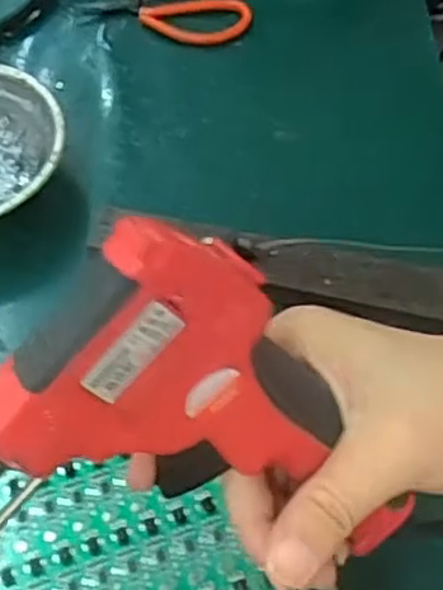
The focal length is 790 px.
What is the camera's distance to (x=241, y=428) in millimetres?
252

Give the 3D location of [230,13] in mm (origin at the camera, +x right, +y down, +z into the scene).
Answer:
(4, -190, 536)

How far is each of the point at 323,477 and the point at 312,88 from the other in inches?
12.50

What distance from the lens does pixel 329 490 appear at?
0.839 feet

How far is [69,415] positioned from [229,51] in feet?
1.176

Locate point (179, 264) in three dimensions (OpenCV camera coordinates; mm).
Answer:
(-12, -9, 220)

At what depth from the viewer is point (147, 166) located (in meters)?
0.469

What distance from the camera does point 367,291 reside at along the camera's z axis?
1.359 ft

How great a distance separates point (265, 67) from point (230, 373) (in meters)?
0.324

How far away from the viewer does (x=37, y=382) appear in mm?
218

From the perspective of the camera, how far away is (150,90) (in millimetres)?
503

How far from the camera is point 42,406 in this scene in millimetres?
219

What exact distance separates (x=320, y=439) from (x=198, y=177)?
0.232m

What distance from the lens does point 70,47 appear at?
1.715 ft

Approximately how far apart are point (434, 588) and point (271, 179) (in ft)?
0.755

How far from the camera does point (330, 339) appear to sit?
10.93 inches

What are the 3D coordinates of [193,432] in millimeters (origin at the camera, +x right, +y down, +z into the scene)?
(-9, 42, 246)
